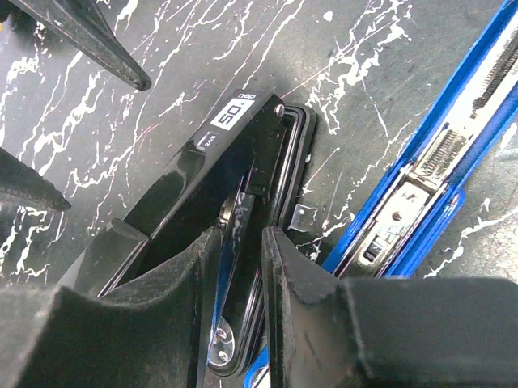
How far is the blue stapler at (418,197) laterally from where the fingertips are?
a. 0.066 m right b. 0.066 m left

a. 0.066 m right

